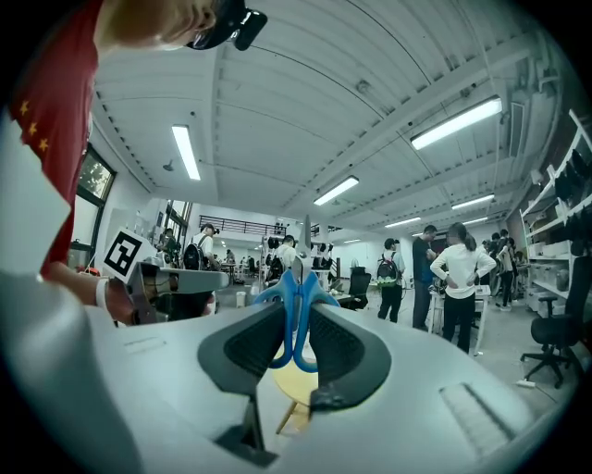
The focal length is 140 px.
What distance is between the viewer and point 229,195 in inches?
134.31

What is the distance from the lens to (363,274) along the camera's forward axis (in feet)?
8.29

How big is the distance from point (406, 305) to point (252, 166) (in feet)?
15.51

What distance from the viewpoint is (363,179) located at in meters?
2.53

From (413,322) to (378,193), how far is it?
9.020 feet

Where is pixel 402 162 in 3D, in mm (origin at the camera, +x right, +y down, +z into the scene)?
(1792, -1225, 1878)

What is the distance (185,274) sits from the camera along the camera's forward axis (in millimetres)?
161

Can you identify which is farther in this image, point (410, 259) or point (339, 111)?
point (410, 259)

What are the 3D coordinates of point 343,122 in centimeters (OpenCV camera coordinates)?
(56.7, -137.5, 139.5)

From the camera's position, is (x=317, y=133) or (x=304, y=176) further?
(x=304, y=176)

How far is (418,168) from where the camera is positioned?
1.90 m

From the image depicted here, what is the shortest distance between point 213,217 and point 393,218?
7392mm

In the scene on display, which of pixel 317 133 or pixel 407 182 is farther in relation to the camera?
pixel 407 182

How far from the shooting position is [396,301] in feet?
6.21

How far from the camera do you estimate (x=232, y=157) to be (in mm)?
2039

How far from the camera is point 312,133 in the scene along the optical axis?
1.61 meters

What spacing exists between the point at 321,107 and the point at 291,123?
41.3cm

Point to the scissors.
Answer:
(296, 320)
